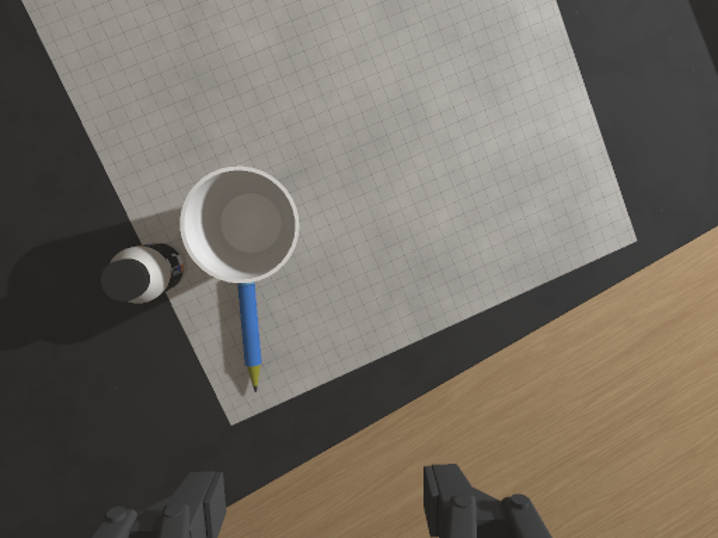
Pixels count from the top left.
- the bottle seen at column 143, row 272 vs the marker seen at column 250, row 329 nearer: the bottle
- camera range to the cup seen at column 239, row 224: 0.472 m
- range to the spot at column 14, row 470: 0.474 m
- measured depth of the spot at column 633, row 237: 0.526 m
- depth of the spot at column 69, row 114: 0.448 m
